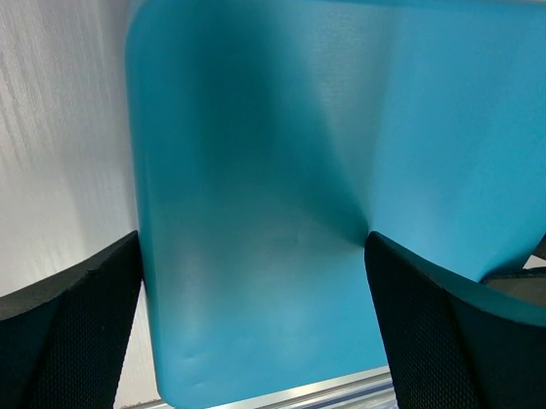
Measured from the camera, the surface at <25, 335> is 0.070 m away.
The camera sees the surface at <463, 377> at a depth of 0.080 m.
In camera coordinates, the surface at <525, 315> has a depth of 0.074 m.
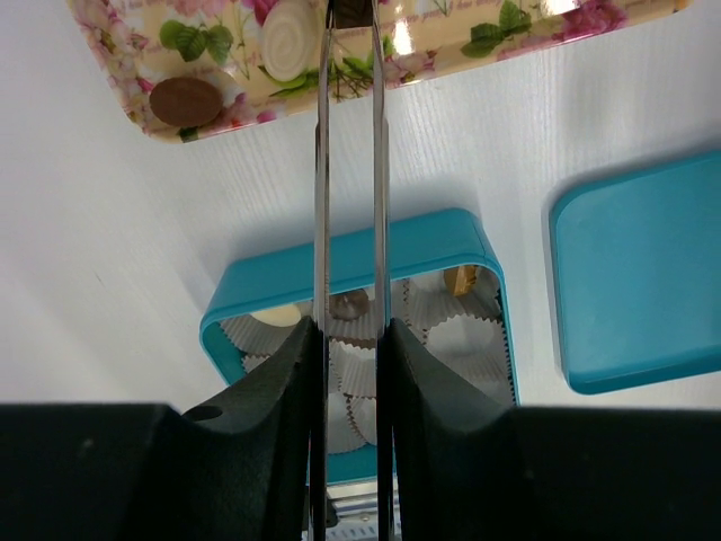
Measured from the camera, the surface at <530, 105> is 0.243 m away.
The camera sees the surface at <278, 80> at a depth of 0.228 m.
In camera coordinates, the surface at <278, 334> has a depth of 0.314 m.
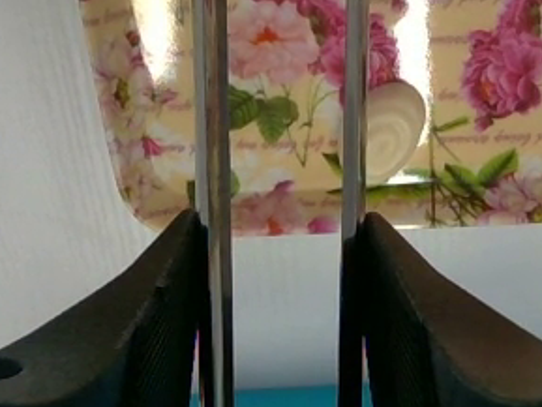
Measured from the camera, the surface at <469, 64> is 0.245 m away.
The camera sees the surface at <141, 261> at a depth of 0.118 m.
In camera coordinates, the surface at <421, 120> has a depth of 0.250 m.
